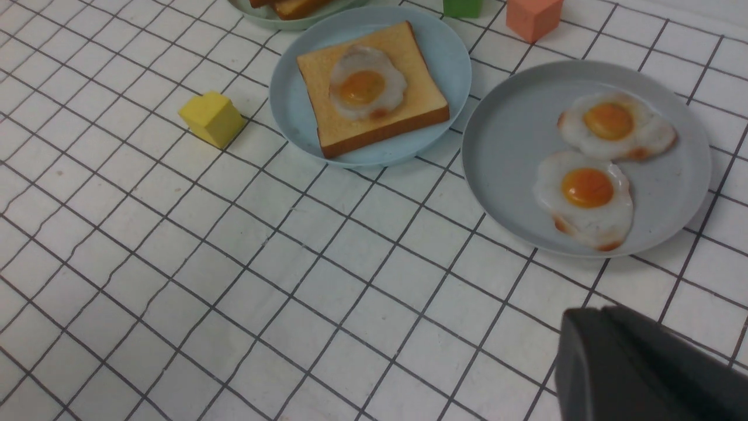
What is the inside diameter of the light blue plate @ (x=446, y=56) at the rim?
17.4 centimetres
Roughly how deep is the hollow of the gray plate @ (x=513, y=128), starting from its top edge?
1.4 centimetres
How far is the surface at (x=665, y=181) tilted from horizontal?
3 degrees
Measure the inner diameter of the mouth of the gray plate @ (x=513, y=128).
17.6 centimetres
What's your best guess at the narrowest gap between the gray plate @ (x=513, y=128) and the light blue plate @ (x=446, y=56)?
1.7 centimetres
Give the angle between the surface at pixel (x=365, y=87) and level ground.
2 degrees
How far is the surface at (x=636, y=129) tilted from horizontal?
1 degree
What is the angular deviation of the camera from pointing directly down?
30 degrees
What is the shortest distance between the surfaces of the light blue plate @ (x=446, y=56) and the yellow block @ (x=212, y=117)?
2.9 centimetres
